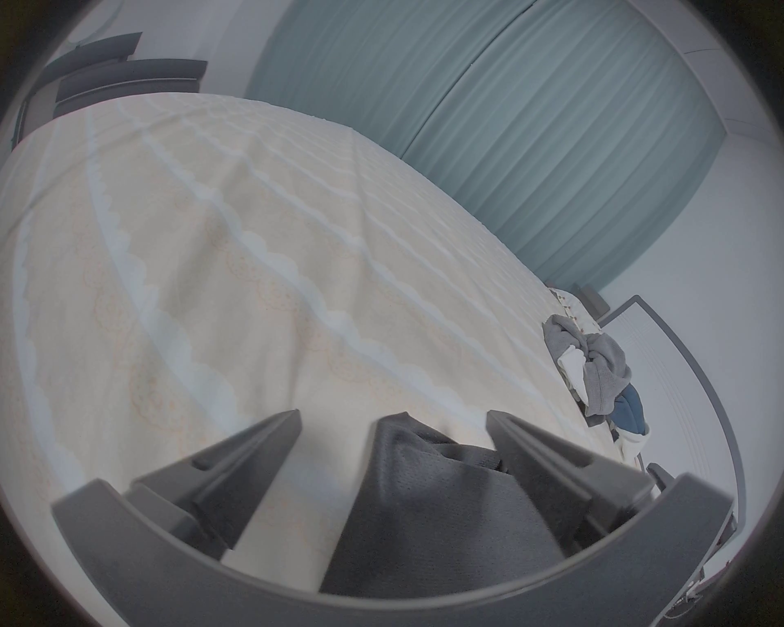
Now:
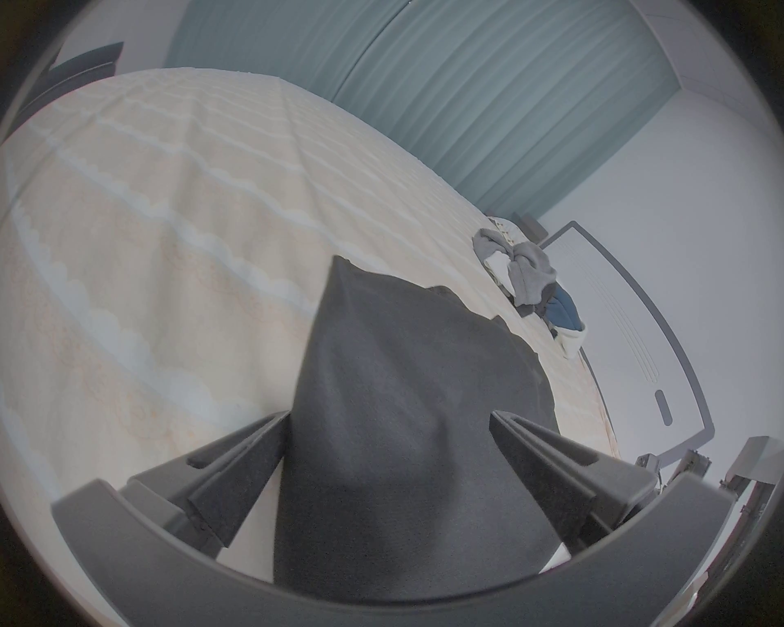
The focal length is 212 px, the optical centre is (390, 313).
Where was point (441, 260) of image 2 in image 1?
[518, 371]
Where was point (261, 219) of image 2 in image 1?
[292, 331]
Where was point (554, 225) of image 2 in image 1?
[616, 299]
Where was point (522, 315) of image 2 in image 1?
[590, 425]
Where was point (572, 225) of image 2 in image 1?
[636, 301]
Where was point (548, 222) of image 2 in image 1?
[610, 295]
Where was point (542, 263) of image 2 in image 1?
[618, 362]
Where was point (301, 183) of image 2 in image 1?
[360, 265]
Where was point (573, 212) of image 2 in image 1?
[637, 286]
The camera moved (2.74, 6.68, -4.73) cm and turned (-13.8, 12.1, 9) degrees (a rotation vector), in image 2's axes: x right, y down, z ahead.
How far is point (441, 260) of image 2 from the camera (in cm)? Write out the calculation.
In image 1: (518, 371)
Lens distortion: too large to triangulate
Estimated depth ≈ 29.3 cm
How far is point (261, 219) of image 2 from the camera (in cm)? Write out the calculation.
In image 1: (292, 331)
Lens distortion: too large to triangulate
Estimated depth ≈ 13.8 cm
